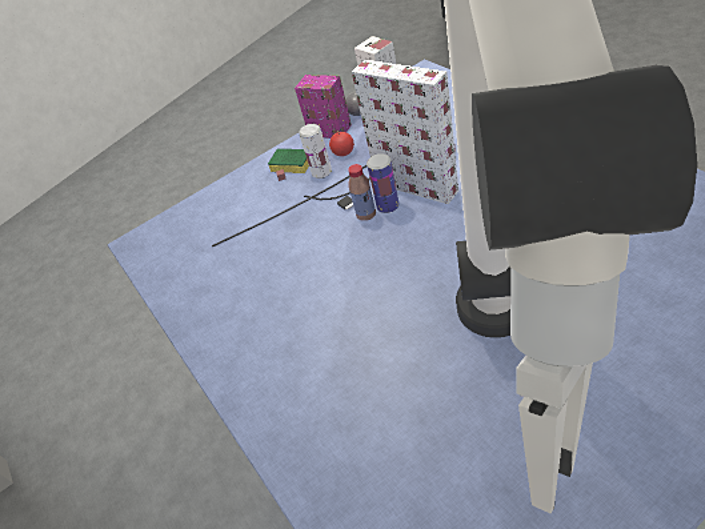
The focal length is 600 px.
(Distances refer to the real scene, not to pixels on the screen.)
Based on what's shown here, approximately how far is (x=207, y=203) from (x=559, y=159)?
4.205ft

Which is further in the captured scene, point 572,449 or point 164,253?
point 164,253

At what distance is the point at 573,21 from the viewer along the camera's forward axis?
378 mm

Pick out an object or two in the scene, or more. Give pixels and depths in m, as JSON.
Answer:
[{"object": "box", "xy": [409, 125], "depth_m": 1.232}, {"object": "bottle", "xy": [361, 193], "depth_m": 1.296}]

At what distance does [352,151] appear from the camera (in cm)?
154.9

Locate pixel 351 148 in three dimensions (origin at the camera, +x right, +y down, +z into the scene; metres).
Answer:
(-0.003, -0.296, 1.513)

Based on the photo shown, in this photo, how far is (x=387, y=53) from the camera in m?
1.486

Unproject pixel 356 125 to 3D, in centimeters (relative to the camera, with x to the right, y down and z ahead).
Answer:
(1.1, -38.1, 162.7)

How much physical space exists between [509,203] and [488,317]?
2.411 ft

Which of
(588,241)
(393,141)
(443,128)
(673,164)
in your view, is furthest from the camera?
(393,141)

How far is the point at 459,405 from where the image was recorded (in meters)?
0.994

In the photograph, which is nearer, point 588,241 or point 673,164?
point 673,164

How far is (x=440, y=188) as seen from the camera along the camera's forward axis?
131.2 cm

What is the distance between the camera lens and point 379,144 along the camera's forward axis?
1.327 metres

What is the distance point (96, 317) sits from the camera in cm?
260.1

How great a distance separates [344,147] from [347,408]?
71.8cm

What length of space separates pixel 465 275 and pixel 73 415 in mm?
1860

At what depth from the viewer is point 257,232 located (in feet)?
4.592
